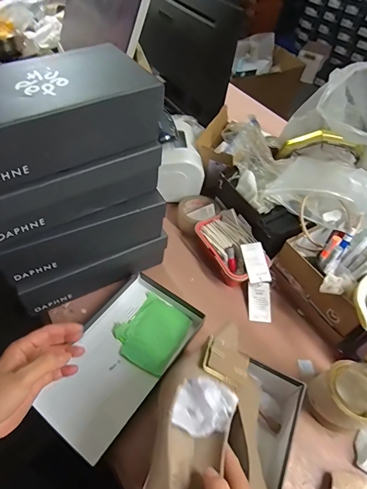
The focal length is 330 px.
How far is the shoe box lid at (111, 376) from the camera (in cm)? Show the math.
Opposite edges: (169, 290), (59, 435)
Physical span ≈ 32.4 cm
Span in pixels = √((169 − 59)² + (435 − 290)²) = 182 px
Distance from the camera = focal length × physical span ÷ span in pixels = 330 × 32.4 ÷ 182 = 58.7 cm
